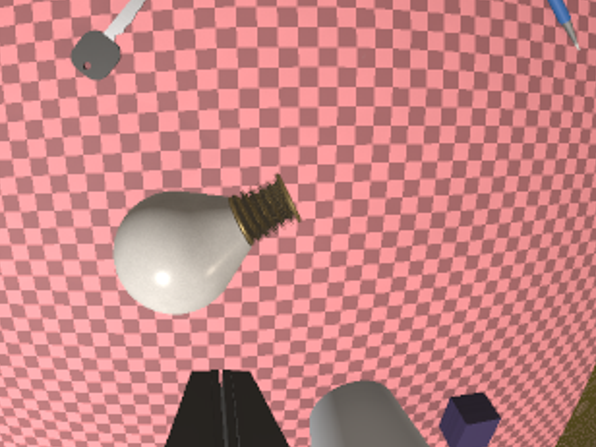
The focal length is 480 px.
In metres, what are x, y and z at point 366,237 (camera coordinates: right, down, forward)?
(0.039, 0.008, 0.270)

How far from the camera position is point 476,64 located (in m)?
0.244

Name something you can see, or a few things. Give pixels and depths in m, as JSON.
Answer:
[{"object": "bulb", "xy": [194, 242], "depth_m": 0.195}, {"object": "key", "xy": [103, 43], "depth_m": 0.200}]

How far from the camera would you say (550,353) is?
34.5 cm

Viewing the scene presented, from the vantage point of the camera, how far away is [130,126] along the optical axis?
22.1cm

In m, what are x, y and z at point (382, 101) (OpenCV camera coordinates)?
(0.045, -0.062, 0.241)

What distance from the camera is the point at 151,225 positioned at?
0.636ft

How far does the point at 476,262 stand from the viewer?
0.293m

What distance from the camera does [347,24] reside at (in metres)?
0.223

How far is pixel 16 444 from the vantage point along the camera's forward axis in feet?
0.952

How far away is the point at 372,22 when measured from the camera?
225mm
